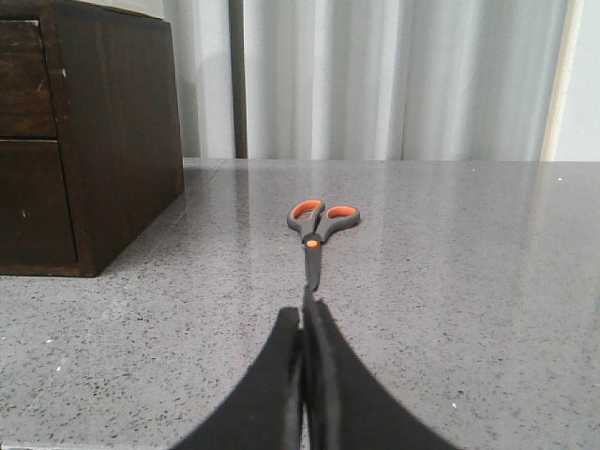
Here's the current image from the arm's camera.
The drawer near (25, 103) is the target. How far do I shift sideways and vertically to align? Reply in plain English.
Roughly 196mm left and 29mm up.

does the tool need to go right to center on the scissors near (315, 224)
yep

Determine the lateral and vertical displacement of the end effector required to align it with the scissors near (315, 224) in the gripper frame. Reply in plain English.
Move 14mm right and 109mm down.

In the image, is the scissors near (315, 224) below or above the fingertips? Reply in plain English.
In the image, the scissors near (315, 224) is above the fingertips.

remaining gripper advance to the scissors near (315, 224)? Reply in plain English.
353mm.

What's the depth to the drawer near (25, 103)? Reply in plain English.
329mm from the camera.

